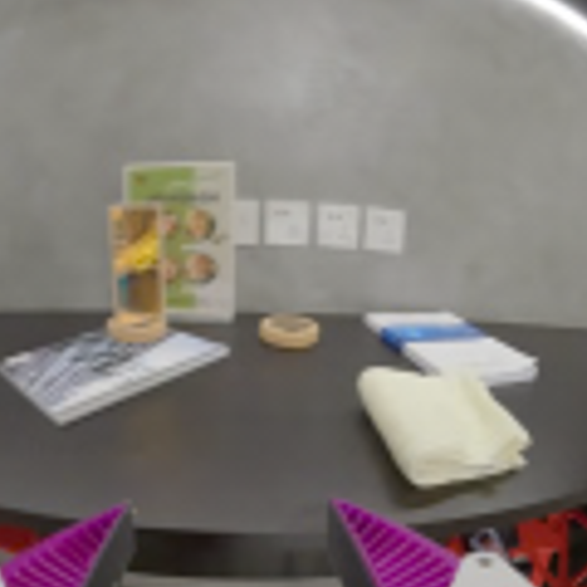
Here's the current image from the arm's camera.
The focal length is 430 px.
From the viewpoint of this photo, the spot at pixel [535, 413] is 0.537 m away.
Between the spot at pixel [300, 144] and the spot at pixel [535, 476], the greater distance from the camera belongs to the spot at pixel [300, 144].
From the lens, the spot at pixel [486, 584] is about 0.079 m away.
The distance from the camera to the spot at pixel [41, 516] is 0.289 m.
